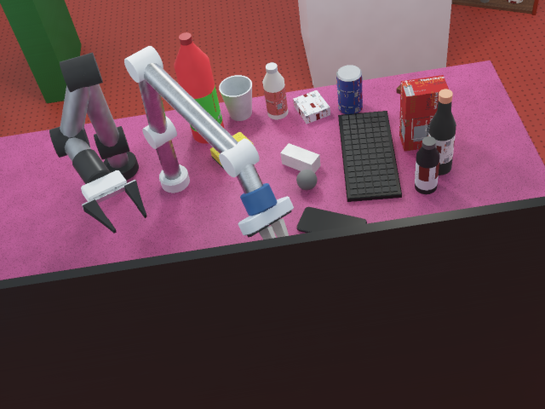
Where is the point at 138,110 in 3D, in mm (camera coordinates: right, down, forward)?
(-613, -430, 3206)

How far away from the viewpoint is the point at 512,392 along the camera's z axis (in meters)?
1.76

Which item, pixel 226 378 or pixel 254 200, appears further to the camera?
pixel 226 378

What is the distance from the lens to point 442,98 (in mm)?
1545

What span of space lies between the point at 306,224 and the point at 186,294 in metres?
0.43

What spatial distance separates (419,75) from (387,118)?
210mm

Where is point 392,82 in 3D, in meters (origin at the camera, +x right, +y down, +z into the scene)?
(0.333, -0.340, 1.951)

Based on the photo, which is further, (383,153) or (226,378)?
(383,153)

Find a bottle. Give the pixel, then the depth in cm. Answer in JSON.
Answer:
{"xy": [197, 79], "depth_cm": 171.4}

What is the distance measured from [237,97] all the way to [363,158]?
37.1 cm

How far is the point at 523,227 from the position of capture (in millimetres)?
1259

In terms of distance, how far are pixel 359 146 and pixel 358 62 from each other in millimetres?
1394

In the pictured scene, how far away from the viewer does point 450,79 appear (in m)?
1.93

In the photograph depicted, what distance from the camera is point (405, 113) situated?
1674 mm

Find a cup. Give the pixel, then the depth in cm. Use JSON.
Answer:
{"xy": [238, 104], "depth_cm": 186.1}

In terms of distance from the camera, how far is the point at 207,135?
4.636 ft

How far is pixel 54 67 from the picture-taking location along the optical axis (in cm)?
316.7

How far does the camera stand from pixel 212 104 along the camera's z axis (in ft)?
5.87

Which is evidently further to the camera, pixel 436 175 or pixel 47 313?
pixel 436 175
